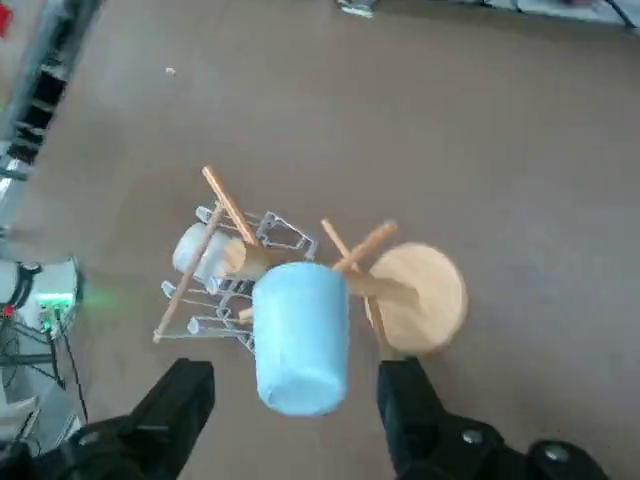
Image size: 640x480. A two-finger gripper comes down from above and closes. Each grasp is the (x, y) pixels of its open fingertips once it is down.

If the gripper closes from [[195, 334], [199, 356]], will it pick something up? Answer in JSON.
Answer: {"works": false, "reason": "misses"}

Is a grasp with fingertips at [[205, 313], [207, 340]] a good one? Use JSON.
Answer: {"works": true}

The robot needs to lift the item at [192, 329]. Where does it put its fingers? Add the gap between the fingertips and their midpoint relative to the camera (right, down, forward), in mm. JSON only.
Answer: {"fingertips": [[203, 311], [210, 344]], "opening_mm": 53, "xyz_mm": [-178, 128, 591]}

